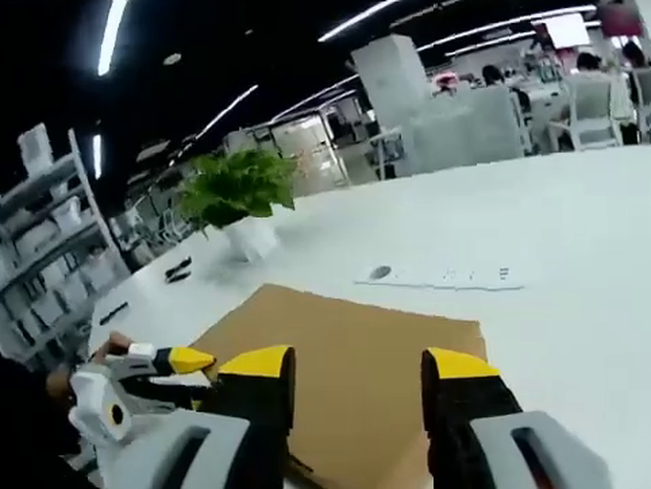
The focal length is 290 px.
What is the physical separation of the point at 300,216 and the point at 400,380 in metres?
0.94

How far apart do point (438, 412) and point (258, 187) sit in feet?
2.42

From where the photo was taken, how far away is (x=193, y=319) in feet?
2.00

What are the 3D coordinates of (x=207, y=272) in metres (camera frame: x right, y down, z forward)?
(-0.399, 0.098, 0.903)

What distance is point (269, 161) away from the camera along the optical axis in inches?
29.52

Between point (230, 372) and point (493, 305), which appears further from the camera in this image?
point (493, 305)

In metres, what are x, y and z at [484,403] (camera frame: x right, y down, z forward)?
(0.046, 0.048, 0.065)

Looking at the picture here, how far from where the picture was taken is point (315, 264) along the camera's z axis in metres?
0.66

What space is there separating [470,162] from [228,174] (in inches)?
32.13

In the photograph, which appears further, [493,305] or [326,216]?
[326,216]

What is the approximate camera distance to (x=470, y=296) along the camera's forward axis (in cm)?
35.7

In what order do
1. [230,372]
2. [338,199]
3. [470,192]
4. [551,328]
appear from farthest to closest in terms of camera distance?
[338,199], [470,192], [551,328], [230,372]

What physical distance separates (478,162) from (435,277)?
0.68m

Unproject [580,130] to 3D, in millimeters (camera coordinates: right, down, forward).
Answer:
(1796, -774, 1281)

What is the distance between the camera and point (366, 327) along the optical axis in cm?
26.1

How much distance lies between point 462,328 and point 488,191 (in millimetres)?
575

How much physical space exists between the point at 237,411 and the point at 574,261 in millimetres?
452

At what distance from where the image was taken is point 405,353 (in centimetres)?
21.1

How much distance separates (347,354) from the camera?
0.780ft

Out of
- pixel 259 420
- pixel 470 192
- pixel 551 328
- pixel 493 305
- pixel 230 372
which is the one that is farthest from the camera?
pixel 470 192

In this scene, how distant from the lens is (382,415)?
16.5 centimetres

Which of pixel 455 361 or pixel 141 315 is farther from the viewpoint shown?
pixel 141 315

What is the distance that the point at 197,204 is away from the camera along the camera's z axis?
2.275ft
